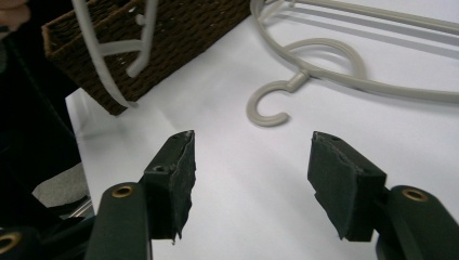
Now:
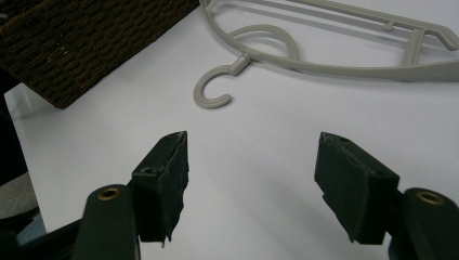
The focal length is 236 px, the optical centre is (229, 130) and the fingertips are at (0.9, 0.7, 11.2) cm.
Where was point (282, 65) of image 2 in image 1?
[344, 83]
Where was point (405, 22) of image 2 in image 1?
out of view
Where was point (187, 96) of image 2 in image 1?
[240, 112]
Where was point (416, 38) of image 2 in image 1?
out of view
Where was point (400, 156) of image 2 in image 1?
out of view
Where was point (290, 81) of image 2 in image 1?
[354, 101]
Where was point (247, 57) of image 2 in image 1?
[305, 74]
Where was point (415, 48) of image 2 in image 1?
out of view
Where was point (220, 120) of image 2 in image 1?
[276, 140]
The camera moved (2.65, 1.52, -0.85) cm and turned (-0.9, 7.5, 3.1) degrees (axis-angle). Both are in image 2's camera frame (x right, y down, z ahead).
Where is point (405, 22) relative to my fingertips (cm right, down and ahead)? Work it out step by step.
In image 1: out of view, so can't triangulate
Estimated depth ≈ 22.2 cm
Right of the camera ≈ 16.7 cm
Down from the camera ≈ -10.3 cm
From the fingertips = (right, down, depth) − fingertips = (16.7, -10.3, 22.2) − (0.9, 0.7, 11.2) = (15.8, -11.0, 11.0) cm
Would the fingertips close on that exact spot? no
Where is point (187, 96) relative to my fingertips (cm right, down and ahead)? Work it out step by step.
In image 1: (240, 112)
Lens distortion: small
With the camera's turn undone = (240, 112) rotated by (0.9, -7.5, -3.1) degrees = (208, 108)
Parallax in x = 208 − 187 = 21 px
Pixels from centre = 208 − 229 = -21 px
Depth = (focal length × move right − pixels from centre × move ahead) / parallax = (236 × 2.65 − (-21) × (-0.85)) / 21 = (625.4 − 17.85) / 21 = 607.55 / 21 = 28.9 cm
Right of the camera = (x − centre x) × depth / focal length = (187 − 229) × 28.9 / 236 = -5.1 cm
Down from the camera = (y − centre y) × depth / focal length = (96 − 130) × 28.9 / 236 = -4.2 cm
From the fingertips = (right, down, depth) − fingertips = (-5.1, -4.2, 28.9) − (0.9, 0.7, 11.2) = (-6.0, -4.9, 17.7) cm
Would the fingertips close on that exact spot? no
